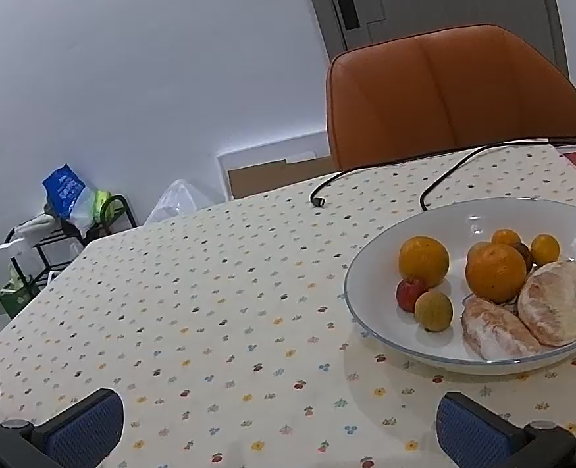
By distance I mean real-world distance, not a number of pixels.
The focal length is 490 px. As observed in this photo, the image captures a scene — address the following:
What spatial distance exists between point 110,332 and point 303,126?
1.511 meters

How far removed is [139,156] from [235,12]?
0.728 meters

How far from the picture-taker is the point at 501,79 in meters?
0.773

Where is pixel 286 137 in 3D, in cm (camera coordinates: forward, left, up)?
(189.5, 0.4, 37.5)

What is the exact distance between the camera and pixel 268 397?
0.311 metres

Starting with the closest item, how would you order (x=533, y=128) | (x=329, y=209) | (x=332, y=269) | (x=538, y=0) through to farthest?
(x=332, y=269)
(x=329, y=209)
(x=533, y=128)
(x=538, y=0)

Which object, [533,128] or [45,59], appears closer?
[533,128]

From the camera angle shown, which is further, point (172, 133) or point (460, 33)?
point (172, 133)

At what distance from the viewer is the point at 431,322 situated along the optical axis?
12.30 inches

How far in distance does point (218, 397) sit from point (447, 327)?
0.165m

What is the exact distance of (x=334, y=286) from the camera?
41.9 cm

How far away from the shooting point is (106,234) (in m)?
1.961

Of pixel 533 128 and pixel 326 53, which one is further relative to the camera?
pixel 326 53

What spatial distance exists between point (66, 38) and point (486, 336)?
81.95 inches

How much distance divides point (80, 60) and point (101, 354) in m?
1.809

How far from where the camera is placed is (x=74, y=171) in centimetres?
208.3

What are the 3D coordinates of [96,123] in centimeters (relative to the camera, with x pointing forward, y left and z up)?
(197.5, 81.7, 48.8)

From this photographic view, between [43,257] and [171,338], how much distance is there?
2.167 m

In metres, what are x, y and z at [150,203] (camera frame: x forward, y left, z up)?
(2.095, 0.599, 0.138)

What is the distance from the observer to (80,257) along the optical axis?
2.306ft

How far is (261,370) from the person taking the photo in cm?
34.3

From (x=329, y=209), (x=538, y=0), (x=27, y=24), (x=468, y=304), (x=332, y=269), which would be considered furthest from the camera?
(x=27, y=24)

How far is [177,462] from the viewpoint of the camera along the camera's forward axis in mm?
278
